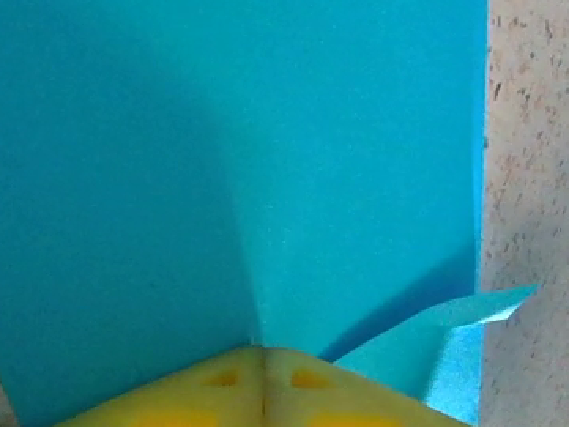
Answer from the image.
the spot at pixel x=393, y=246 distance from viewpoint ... 4.5 inches.
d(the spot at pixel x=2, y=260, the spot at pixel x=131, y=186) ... 0.6 inches.
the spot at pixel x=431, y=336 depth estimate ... 5.3 inches.
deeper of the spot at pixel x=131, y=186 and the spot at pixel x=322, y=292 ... The spot at pixel x=322, y=292.
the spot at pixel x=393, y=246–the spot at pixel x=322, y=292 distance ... 0.8 inches.
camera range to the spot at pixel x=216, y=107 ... 2.9 inches.
